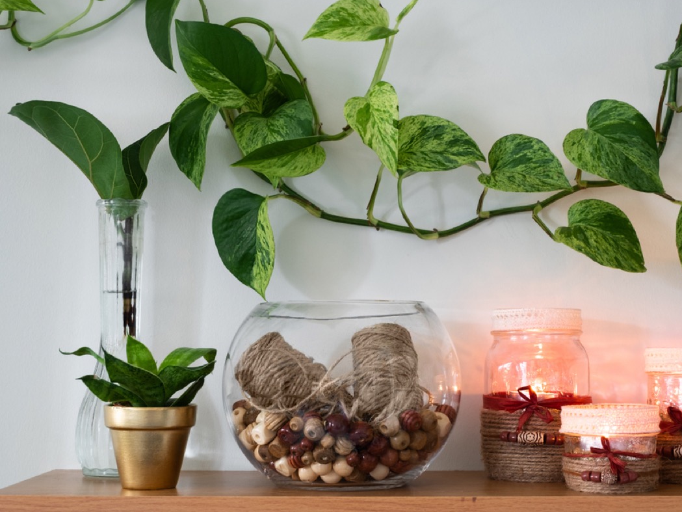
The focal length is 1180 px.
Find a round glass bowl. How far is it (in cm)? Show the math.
Position in the image: (342, 391)
Edge pixels: (225, 394), (459, 390)
Apparent span = √((459 - 225)² + (394 - 390)²) = 234 px
True span ≈ 18.1 cm
Distance from the camera = focal length × true span / apparent span = 1180 × 18.1 / 234 = 91.3 cm
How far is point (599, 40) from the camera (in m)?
1.102
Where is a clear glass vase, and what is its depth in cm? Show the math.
Position in the image: (113, 321)
Edge pixels: (92, 475), (127, 202)
Apparent span = √((127 - 92)² + (475 - 202)²) = 275 px
True span ≈ 23.8 cm
Distance from the camera = focal length × true span / apparent span = 1180 × 23.8 / 275 = 102.1 cm
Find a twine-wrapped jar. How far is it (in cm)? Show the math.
Position in the image: (530, 391)
Edge pixels: (515, 480), (545, 308)
Apparent span = √((545 - 515)² + (480 - 308)²) = 175 px
True span ≈ 14.5 cm
Distance from the camera = focal length × true span / apparent span = 1180 × 14.5 / 175 = 97.8 cm
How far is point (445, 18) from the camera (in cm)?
110.1
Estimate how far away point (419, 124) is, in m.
1.023
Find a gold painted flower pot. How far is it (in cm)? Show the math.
Position in the image: (149, 444)
Edge pixels: (147, 489), (151, 407)
Apparent span = √((151 - 147)² + (489 - 407)²) = 82 px
True span ≈ 6.4 cm
Distance from the camera = focal length × true span / apparent span = 1180 × 6.4 / 82 = 92.1 cm
